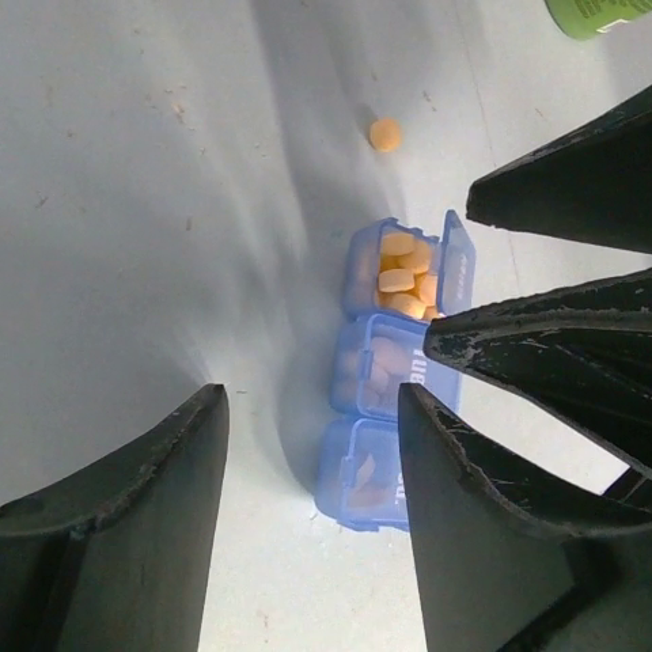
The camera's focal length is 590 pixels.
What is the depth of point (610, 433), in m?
0.135
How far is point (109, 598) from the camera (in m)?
0.064
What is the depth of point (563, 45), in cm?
26.6
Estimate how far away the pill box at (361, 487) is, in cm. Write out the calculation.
Physical size ≈ 3.0 cm
Edge pixels: (361, 419), (361, 530)
Apparent size = 530 - 419 = 111 px
Depth = focal length * physical size / apparent size = 590 * 3.0 / 111 = 15.9 cm
